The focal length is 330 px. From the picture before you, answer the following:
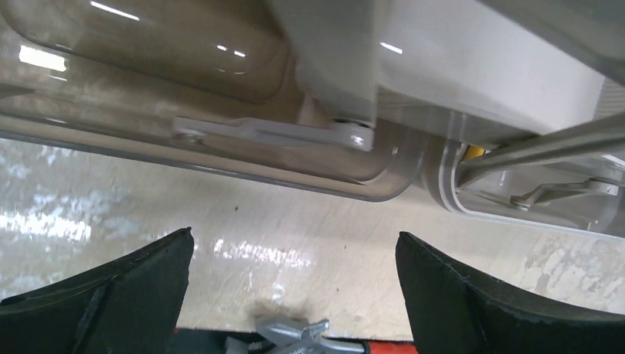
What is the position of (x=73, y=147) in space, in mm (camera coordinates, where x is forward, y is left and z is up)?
(182, 132, 16)

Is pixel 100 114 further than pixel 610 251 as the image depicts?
No

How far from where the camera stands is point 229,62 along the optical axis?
209mm

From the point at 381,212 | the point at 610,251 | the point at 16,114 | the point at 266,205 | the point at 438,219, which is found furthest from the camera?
the point at 610,251

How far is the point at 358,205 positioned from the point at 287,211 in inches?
2.42

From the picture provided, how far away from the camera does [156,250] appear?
11.2 centimetres

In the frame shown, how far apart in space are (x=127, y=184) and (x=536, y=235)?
0.423m

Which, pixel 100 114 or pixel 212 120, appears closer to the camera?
pixel 100 114

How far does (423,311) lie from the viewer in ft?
0.365

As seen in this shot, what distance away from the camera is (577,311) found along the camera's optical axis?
68mm

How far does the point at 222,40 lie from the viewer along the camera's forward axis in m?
0.206

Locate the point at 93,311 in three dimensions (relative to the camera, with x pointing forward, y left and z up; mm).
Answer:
(78, 53, -32)

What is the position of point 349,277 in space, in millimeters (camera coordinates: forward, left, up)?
(278, -31, -85)

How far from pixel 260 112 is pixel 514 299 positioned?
0.599ft

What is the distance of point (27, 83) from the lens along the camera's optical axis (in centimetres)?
16.9

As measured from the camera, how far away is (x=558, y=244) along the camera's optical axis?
0.409m

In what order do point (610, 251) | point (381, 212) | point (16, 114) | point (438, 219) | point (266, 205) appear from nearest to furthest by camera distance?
point (16, 114) → point (266, 205) → point (381, 212) → point (438, 219) → point (610, 251)

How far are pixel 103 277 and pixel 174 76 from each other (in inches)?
5.60

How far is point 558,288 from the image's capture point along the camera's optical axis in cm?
42.5

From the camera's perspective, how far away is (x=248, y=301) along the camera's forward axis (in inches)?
9.52

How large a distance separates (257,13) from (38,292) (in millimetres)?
189

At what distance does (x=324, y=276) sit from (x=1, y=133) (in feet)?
0.726
